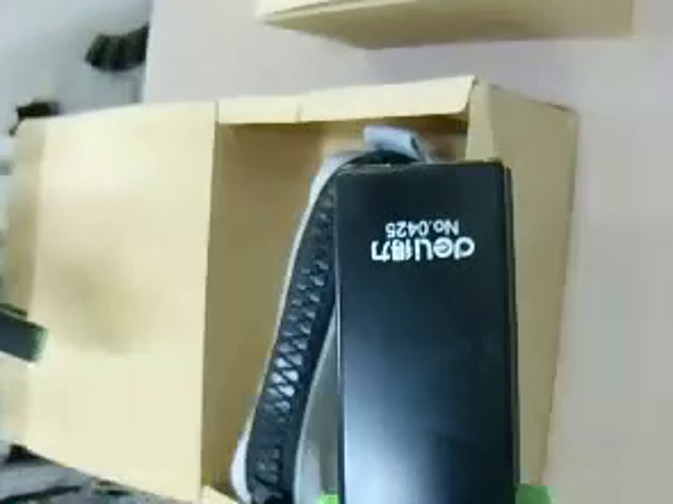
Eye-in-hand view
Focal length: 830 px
Looking through the camera, the point at (649, 270) is about 0.370 meters away.
The straight-line distance between the point at (252, 222) and the point at (322, 311) is 0.116 meters.
The distance between the lens and the point at (635, 74) is 0.377 meters.
When the point at (414, 324) and the point at (566, 53) are compared by distance to the camera, the closer is the point at (414, 324).
From where the picture was taken, the point at (226, 249) is about 0.476 meters away.
The camera depth at the point at (322, 311) is 0.387 meters.
Measured from the camera, the point at (252, 222) is 0.484 meters away.
